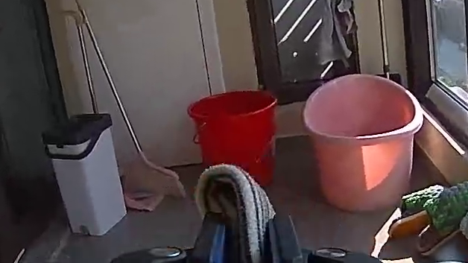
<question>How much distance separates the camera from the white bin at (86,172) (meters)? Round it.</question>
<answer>1.8</answer>
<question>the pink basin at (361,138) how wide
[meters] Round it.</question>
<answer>0.3</answer>
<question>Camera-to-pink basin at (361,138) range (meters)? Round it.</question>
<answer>1.7</answer>
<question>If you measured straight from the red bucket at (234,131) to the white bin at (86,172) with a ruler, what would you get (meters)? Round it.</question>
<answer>0.5</answer>
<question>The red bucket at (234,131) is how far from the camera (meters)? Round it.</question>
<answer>2.0</answer>
